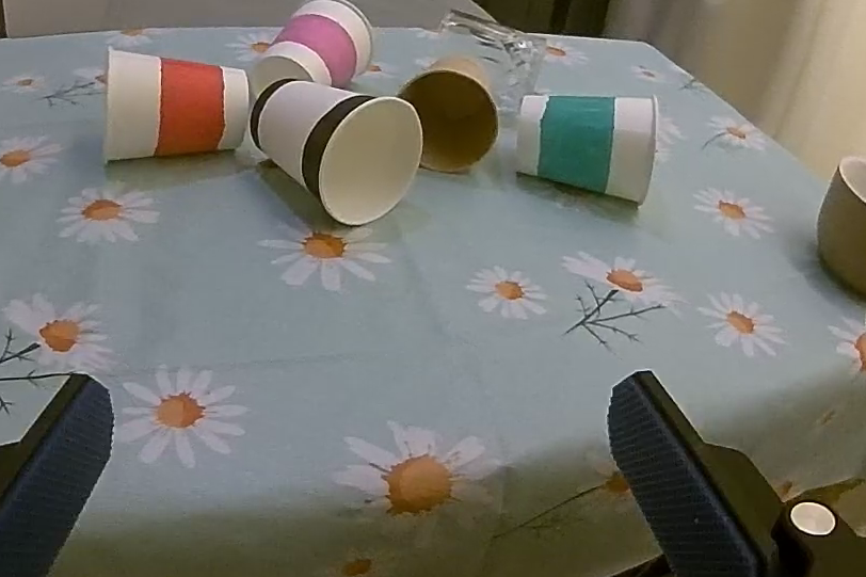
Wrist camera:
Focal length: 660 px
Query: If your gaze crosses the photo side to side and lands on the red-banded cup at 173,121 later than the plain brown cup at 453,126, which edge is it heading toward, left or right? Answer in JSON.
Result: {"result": "left"}
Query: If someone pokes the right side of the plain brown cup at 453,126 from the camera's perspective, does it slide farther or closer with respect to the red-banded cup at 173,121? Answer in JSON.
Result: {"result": "closer"}
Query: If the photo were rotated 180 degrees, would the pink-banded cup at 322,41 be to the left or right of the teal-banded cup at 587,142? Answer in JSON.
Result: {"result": "right"}
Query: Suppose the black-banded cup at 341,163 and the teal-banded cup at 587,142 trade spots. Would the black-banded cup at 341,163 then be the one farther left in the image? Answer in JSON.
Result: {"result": "no"}
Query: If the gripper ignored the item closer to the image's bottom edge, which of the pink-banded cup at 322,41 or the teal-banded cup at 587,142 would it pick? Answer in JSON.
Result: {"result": "the pink-banded cup"}
